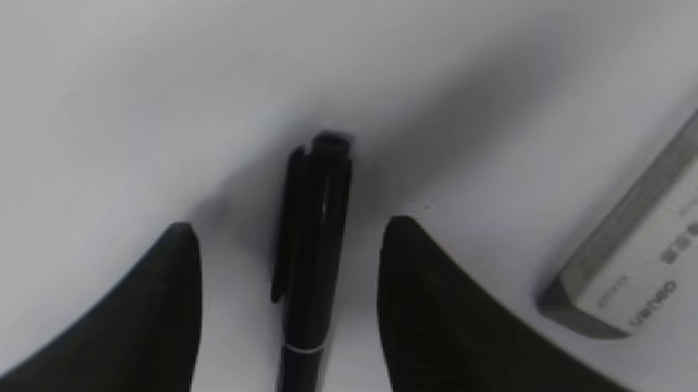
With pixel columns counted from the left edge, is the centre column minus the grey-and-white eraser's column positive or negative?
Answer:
Negative
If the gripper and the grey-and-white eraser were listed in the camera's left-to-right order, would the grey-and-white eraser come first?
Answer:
No
